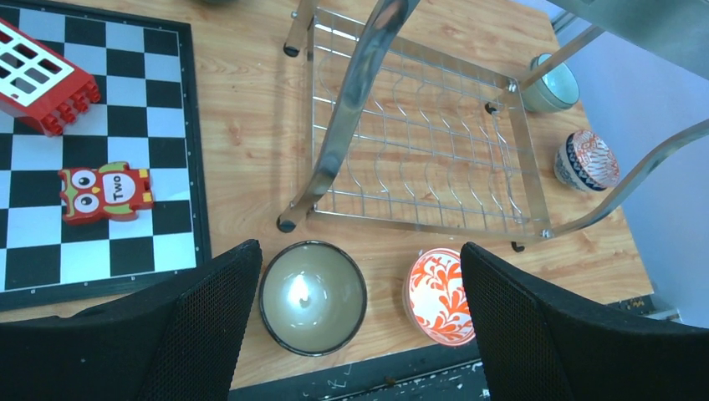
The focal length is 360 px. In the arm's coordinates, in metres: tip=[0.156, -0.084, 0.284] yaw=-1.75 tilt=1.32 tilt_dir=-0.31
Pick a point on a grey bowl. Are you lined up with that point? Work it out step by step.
Grey bowl: pixel (313, 287)
Where the gripper would land if it went straight down: (247, 316)
Error right in the picture ≈ 0.067 m
Error up in the picture ≈ 0.034 m
Picture right, in the arm's axes = (cos(yaw), sin(yaw)) = (cos(-1.75), sin(-1.75)) = (-0.178, -0.984)
Picture up, in the arm's axes = (-sin(yaw), cos(yaw)) = (0.984, -0.178)
Move = error right × picture right + error up × picture up = 0.067 × (-0.178, -0.984) + 0.034 × (0.984, -0.178) = (0.022, -0.072) m
Goal = tip + move = (0.156, -0.084) + (0.022, -0.072) = (0.178, -0.156) m
Length of the move = √(0.022² + (-0.072)²) = 0.075 m
Lined up (within 0.02 m)? 0.075 ≥ 0.02, so no
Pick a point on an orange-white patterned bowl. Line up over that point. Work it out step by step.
Orange-white patterned bowl: pixel (434, 292)
Where the gripper would land if it went straight down: (247, 316)
Error right in the picture ≈ 0.229 m
Error up in the picture ≈ 0.043 m
Picture right, in the arm's axes = (cos(yaw), sin(yaw)) = (cos(-1.75), sin(-1.75)) = (-0.178, -0.984)
Picture up, in the arm's axes = (-sin(yaw), cos(yaw)) = (0.984, -0.178)
Move = error right × picture right + error up × picture up = 0.229 × (-0.178, -0.984) + 0.043 × (0.984, -0.178) = (0.002, -0.233) m
Goal = tip + move = (0.156, -0.084) + (0.002, -0.233) = (0.158, -0.317) m
Length of the move = √(0.002² + (-0.233)²) = 0.233 m
Already lined up (within 0.02 m)? 0.233 ≥ 0.02, so no
